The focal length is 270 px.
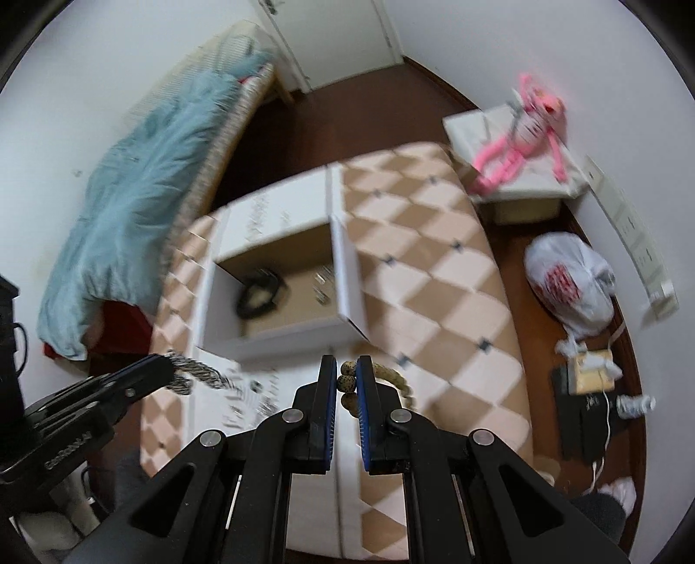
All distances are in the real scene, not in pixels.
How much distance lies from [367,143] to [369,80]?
1.08m

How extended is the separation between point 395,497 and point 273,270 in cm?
30.7

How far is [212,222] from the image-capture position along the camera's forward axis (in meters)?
0.50

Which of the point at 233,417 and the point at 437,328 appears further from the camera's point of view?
the point at 233,417

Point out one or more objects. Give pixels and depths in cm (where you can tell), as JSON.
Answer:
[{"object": "bracelet", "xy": [393, 376]}, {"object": "tablecloth", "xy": [435, 269], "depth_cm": 28.9}]

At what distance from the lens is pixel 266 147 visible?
1.53m

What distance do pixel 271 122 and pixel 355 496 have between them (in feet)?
7.44

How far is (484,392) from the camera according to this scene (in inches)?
8.51

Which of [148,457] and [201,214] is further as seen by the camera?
[201,214]

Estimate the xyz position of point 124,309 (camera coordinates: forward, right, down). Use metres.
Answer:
(0.506, -0.559, 0.037)

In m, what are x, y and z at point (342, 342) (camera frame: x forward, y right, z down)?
(0.281, -0.003, 0.051)

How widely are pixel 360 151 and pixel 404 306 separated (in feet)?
3.70

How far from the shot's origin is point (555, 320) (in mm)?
564

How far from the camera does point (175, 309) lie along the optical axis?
1.383 feet

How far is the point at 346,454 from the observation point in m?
0.23

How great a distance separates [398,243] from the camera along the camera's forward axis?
32.1 cm

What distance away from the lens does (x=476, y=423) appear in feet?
0.68
